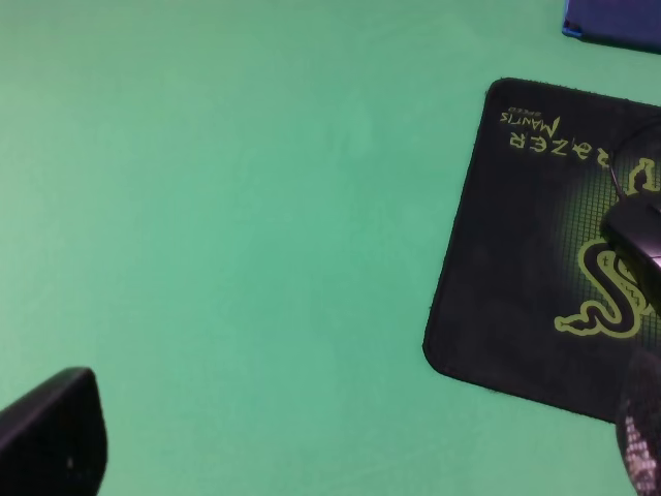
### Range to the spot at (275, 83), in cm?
Around 48.5 centimeters.

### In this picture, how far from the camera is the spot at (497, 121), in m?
Around 0.461 meters.

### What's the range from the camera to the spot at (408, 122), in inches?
Around 18.2 inches.

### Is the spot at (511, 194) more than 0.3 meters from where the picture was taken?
Yes.

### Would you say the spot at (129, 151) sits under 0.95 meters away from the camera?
Yes.

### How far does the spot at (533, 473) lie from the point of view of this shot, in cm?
Around 33.6 centimeters.

